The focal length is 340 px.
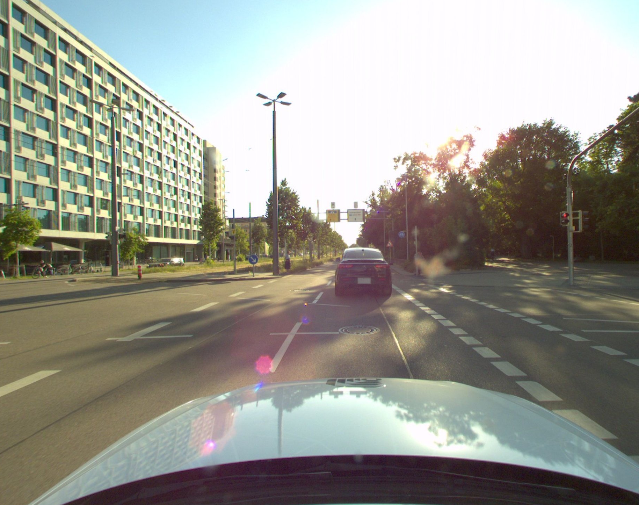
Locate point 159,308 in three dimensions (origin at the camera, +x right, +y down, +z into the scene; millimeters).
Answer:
(-4362, 1519, 9832)

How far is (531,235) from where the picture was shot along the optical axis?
5166 centimetres

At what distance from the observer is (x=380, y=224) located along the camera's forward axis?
6219 centimetres

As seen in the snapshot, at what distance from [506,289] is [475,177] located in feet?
107

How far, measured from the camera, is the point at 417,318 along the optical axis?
730cm

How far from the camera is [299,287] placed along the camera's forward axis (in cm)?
1523

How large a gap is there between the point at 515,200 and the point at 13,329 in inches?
1886

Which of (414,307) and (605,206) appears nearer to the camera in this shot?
(414,307)

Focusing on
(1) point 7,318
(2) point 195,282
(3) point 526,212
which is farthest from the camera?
(3) point 526,212

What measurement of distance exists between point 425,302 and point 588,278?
38.3ft

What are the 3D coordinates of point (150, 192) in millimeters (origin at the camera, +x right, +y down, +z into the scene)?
(-30812, -10992, 65888)

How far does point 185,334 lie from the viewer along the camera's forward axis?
6.57 metres

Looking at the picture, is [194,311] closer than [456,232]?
Yes

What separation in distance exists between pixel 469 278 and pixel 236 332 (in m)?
15.7

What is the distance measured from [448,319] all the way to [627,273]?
1845 centimetres

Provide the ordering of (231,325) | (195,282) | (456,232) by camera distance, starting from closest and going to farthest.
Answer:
(231,325) < (195,282) < (456,232)

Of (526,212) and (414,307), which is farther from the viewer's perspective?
(526,212)

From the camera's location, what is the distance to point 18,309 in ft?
34.0

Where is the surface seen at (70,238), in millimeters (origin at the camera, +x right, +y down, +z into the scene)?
(-33641, -1878, 49599)

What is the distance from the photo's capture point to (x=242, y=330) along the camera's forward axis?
6.74 meters

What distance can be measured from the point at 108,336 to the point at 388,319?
214 inches

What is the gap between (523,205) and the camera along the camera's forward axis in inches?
1777

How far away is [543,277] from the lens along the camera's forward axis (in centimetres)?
1700
